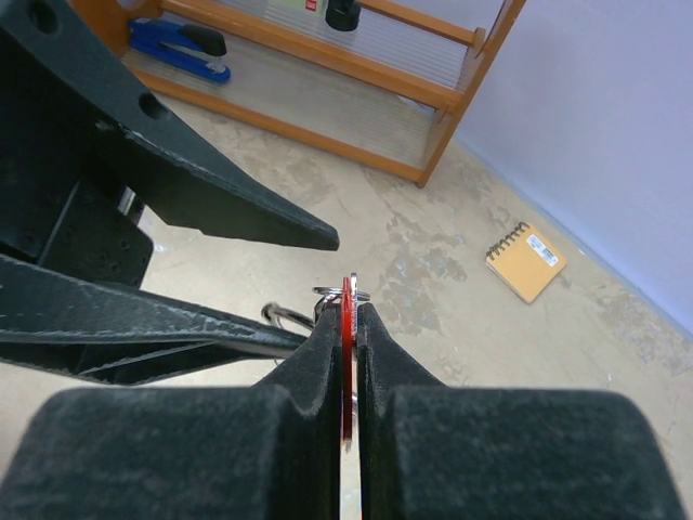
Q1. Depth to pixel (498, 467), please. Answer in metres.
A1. 0.03

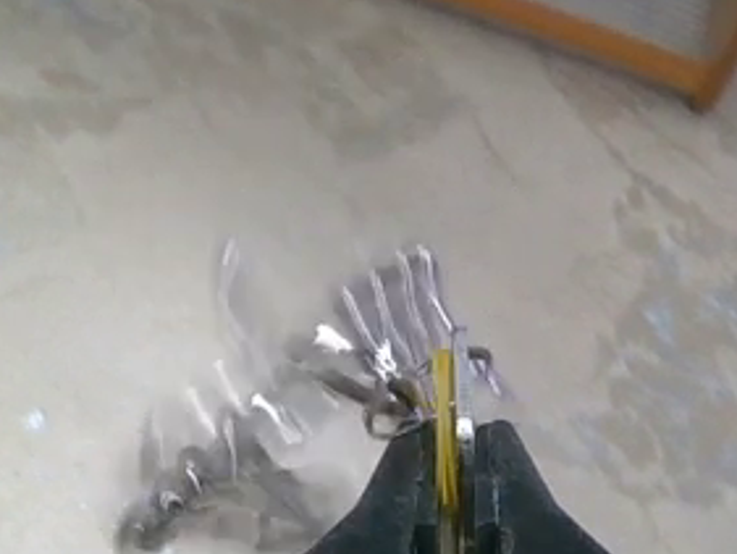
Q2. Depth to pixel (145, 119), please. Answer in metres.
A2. 0.48

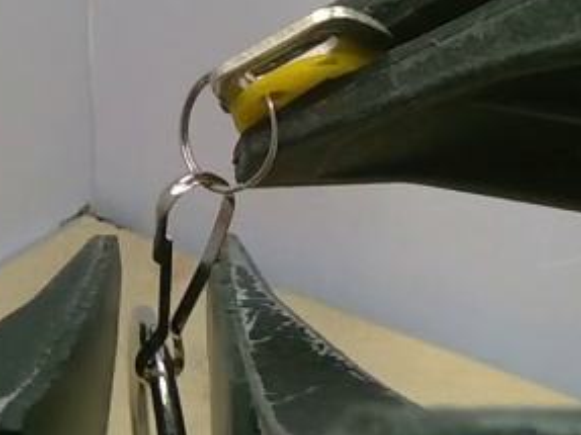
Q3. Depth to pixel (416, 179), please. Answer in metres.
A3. 0.13

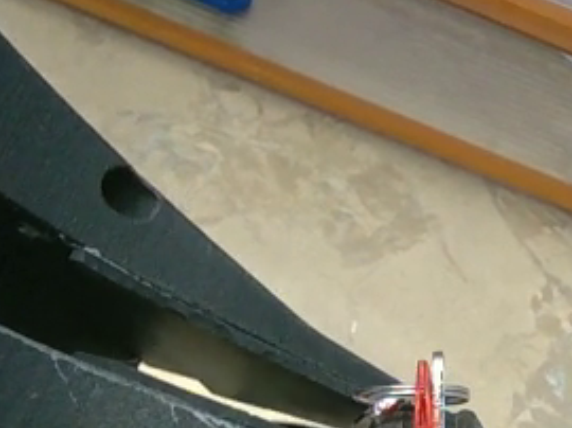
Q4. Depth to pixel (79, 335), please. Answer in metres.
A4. 0.15

